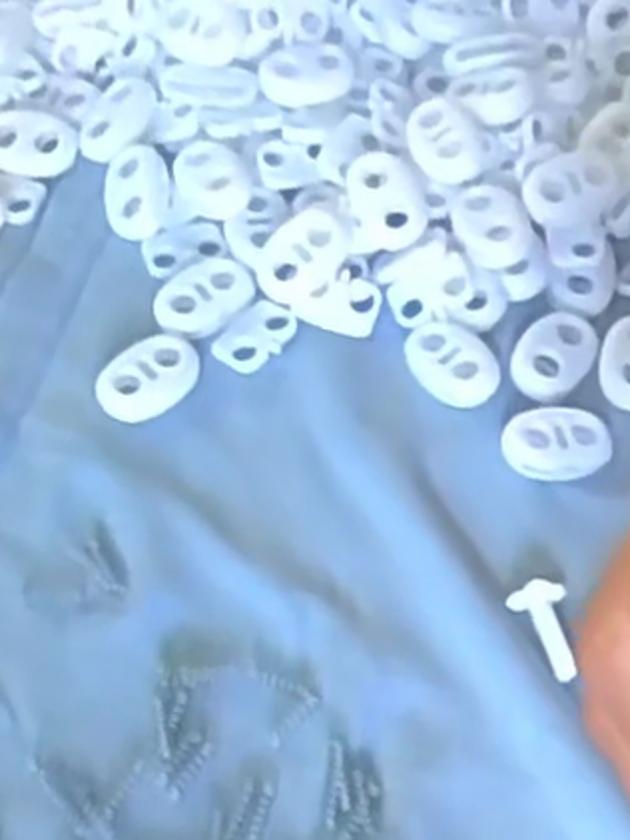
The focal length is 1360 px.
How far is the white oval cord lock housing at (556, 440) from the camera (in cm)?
27.0
